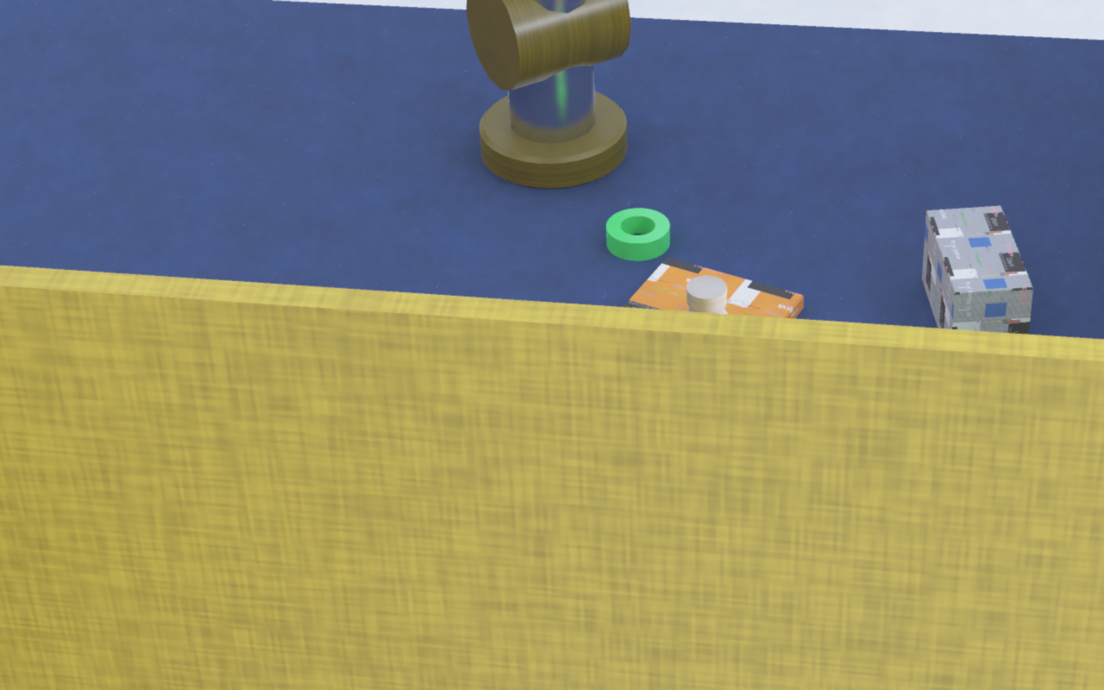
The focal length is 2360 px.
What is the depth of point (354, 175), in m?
2.271
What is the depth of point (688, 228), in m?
2.175
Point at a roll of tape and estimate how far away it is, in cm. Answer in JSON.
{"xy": [636, 224], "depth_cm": 216.7}
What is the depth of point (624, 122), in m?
2.266
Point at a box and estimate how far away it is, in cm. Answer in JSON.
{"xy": [975, 272], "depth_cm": 197.4}
